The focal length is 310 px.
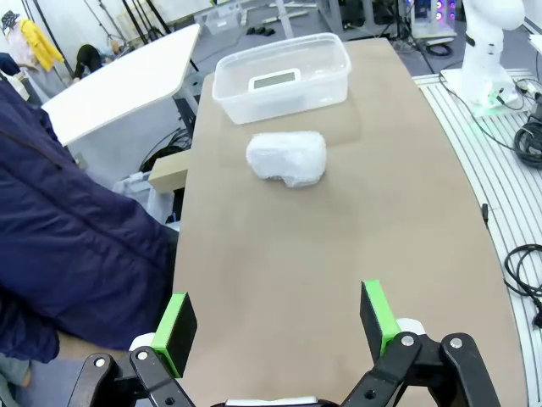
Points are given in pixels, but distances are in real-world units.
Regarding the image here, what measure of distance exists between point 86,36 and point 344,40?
3421 millimetres

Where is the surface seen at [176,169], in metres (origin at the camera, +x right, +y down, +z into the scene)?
(-0.561, -0.225, 1.715)

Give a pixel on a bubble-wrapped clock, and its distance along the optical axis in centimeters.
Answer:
(287, 158), 56.1 centimeters

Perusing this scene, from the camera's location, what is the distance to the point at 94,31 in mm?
3191

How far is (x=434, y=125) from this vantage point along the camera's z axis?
0.605m

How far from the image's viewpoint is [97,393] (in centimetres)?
7.7

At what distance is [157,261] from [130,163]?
1.882 meters

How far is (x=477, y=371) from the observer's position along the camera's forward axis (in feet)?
0.229

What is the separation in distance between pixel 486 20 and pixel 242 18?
3419 mm

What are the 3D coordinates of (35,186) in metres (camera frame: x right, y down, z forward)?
(-0.415, -0.037, 0.421)

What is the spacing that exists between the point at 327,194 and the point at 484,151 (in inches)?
19.53

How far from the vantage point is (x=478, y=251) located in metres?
0.445

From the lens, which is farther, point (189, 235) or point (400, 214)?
point (189, 235)

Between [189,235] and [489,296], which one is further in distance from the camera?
[189,235]

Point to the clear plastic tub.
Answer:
(279, 89)

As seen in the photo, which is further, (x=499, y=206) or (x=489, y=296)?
(x=499, y=206)

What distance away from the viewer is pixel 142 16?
2.960 meters

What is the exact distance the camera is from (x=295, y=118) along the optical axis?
0.716 metres

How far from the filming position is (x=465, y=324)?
0.392 m
